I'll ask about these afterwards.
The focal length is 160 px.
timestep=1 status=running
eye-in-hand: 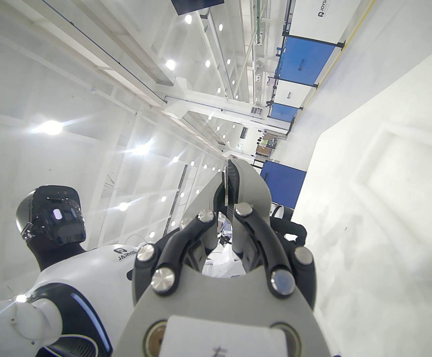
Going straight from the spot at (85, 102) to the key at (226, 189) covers 10.7 feet.
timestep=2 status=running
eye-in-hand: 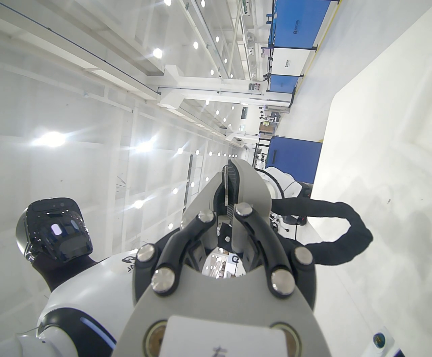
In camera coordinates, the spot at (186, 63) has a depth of 13.5 feet.
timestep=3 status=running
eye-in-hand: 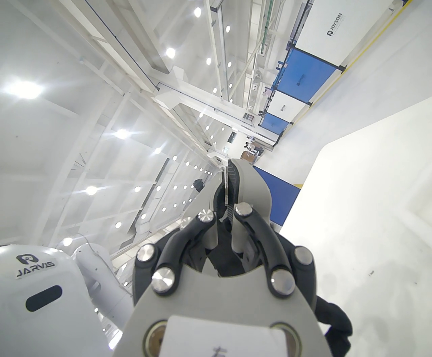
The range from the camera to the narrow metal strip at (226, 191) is 0.4 feet.
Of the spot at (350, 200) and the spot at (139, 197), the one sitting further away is the spot at (139, 197).
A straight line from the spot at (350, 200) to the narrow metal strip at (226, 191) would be 1.5 feet long.
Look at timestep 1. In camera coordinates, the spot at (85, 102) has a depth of 8.2 feet.
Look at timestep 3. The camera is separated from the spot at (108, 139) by 10.4 feet.
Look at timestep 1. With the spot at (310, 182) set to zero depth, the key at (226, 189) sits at -2.0 feet.
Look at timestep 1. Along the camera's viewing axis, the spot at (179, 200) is 18.3 feet out.
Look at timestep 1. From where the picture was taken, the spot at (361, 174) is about 1.1 feet away.
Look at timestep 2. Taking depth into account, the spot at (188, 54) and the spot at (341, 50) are 11.2 feet apart.
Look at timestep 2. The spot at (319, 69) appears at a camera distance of 9.4 feet.
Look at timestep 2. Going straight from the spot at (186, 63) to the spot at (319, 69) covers 10.0 feet.
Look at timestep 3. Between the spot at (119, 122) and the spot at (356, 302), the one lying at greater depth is the spot at (119, 122).
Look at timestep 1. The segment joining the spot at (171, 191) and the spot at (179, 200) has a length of 2.1 feet.
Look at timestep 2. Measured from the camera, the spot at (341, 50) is 6.5 feet away.
